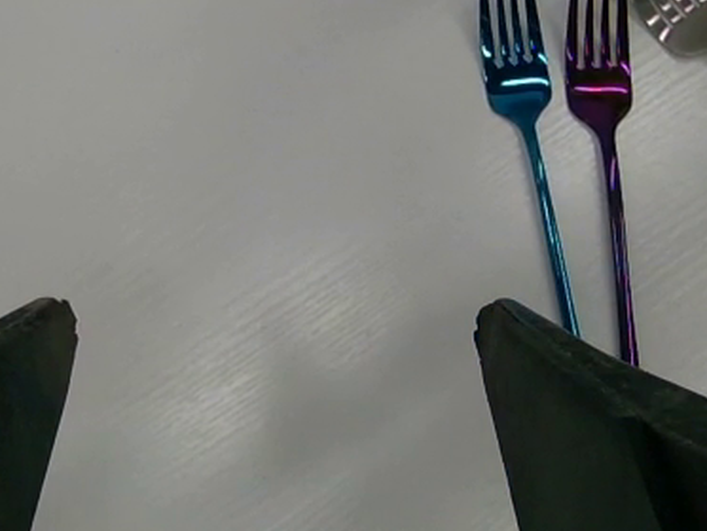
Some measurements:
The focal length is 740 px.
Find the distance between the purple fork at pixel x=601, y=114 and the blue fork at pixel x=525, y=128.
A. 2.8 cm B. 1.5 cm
A
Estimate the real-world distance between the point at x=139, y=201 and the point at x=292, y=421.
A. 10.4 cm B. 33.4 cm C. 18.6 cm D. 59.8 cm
A
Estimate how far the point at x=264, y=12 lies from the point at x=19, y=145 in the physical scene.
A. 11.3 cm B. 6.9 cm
A
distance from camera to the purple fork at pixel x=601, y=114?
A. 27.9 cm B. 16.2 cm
A
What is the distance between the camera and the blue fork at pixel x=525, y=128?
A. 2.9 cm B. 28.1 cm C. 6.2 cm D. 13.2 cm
B
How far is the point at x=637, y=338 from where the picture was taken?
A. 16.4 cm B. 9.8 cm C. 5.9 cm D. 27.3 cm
D
